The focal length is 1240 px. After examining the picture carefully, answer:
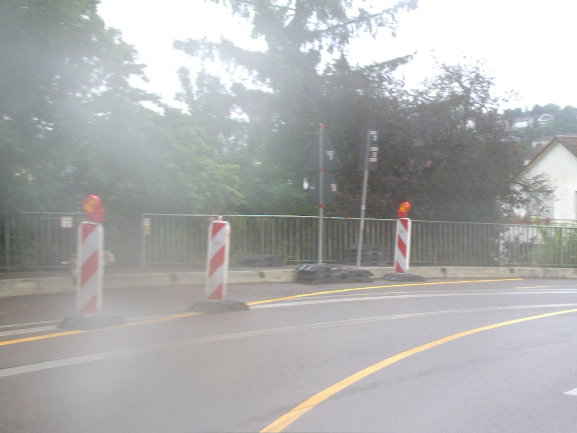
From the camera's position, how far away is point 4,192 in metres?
20.2

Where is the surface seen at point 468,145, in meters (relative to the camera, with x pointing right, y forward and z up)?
(4.12, 28.28, 1.60)

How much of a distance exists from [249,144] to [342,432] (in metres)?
27.9

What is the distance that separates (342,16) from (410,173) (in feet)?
24.3

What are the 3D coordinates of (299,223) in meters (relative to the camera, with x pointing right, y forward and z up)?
(0.25, 29.77, -0.16)

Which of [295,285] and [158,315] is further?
[295,285]

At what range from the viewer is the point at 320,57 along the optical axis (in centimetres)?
3605

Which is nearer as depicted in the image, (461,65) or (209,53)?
(461,65)

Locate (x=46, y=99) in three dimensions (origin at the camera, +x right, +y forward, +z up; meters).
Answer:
(-3.46, 17.63, 1.67)

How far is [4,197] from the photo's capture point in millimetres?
20207

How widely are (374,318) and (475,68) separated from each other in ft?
43.2

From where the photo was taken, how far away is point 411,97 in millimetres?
27664

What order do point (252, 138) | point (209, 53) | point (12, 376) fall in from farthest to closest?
point (209, 53) → point (252, 138) → point (12, 376)

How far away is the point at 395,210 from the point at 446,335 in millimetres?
13943

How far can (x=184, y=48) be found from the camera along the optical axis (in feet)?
120

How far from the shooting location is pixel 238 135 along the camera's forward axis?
35709 mm

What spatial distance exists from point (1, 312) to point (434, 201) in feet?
45.5

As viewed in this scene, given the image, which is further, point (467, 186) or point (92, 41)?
point (467, 186)

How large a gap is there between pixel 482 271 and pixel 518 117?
214 inches

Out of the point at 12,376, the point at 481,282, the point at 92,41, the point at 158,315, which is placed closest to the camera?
the point at 12,376

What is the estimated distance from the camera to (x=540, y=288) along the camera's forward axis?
23415 mm

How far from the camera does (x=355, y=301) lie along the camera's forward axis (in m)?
18.3

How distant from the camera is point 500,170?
30275 mm
